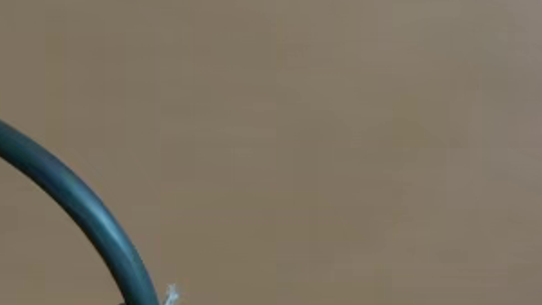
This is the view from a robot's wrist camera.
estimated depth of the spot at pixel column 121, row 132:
231 millimeters
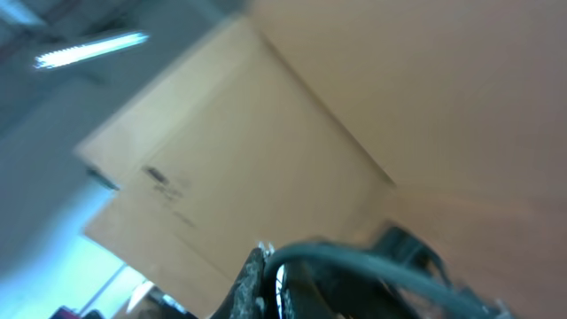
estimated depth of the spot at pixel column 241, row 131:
967 millimeters
